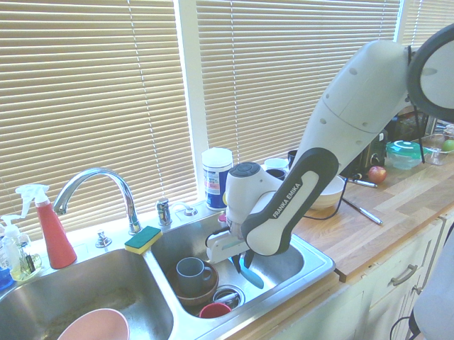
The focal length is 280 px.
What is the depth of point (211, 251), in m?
0.683
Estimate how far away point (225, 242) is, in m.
0.683
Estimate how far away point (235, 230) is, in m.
0.666
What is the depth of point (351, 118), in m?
0.415
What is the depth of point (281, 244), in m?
0.517
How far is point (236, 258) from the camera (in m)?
0.747
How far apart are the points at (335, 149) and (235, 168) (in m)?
0.239
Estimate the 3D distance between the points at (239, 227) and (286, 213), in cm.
19.3
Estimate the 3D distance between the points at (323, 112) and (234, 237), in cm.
38.0
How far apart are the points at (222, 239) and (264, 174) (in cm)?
19.7
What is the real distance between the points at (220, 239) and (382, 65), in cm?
48.4
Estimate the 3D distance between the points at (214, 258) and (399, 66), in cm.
54.7
